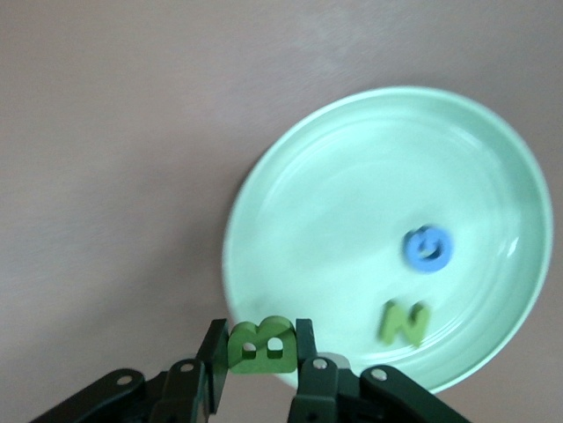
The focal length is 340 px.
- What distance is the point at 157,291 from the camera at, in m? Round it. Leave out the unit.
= 0.22
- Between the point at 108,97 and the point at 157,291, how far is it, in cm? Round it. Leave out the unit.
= 12
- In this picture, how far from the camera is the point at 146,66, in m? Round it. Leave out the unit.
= 0.19
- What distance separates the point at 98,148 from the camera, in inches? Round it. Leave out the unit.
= 8
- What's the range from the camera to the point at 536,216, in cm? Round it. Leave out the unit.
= 21
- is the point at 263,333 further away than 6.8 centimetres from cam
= Yes
